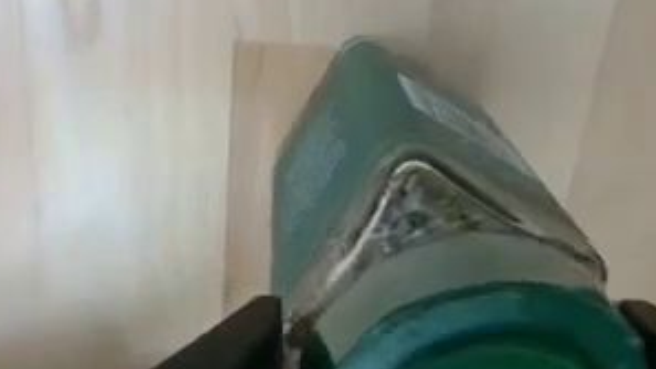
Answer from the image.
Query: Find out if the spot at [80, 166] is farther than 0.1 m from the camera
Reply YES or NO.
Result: YES
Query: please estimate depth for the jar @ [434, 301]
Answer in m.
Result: 0.081 m
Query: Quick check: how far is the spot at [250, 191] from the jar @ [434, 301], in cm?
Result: 11.1 cm
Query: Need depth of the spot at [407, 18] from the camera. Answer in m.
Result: 0.173 m
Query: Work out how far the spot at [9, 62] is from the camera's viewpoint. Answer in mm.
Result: 167 mm
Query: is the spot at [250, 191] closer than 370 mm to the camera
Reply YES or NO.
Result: YES
